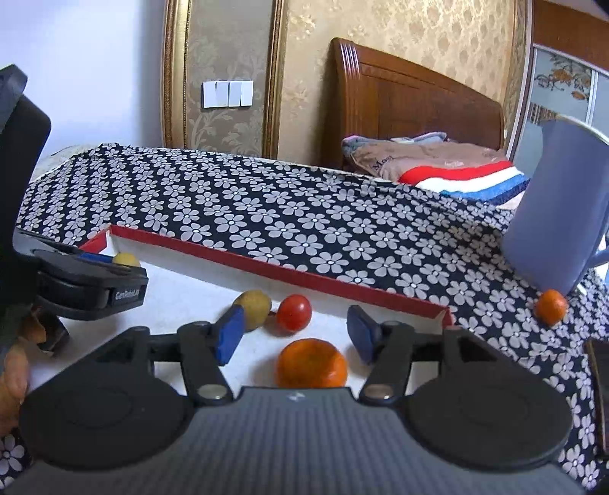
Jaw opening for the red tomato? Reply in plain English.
Roughly 2.4cm.
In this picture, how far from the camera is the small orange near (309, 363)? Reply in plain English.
Its depth is about 15.2cm.
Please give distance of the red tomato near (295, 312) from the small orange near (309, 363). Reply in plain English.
I'd say 4.5cm.
